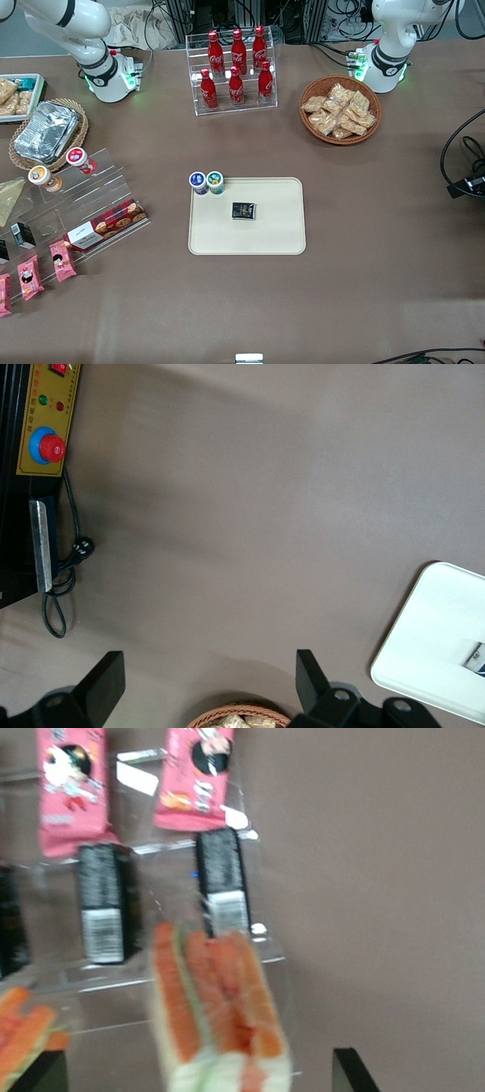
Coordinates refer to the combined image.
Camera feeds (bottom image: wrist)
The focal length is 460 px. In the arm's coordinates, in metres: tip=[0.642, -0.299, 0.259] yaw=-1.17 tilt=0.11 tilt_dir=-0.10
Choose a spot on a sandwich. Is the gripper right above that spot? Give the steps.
Sandwich: pixel (222, 1057)
Going straight down, the gripper lands at: (204, 1043)
Error right in the image ~ 0.006 m
Error up in the image ~ -0.004 m
Image right, in the arm's axes = (cos(yaw), sin(yaw)) = (cos(-1.17), sin(-1.17)) = (0.390, -0.921)
Image up, in the arm's axes = (-sin(yaw), cos(yaw)) = (0.921, 0.390)
Move = error right * image right + error up * image up = 0.006 * (0.390, -0.921) + (-0.004) * (0.921, 0.390) = (-0.001, -0.007) m
New position = tip + move = (0.642, -0.299) + (-0.001, -0.007) = (0.641, -0.306) m
Distance to move = sqrt((-0.001)**2 + (-0.007)**2) = 0.007 m
Lined up (within 0.02 m)? 0.007 < 0.02, so yes
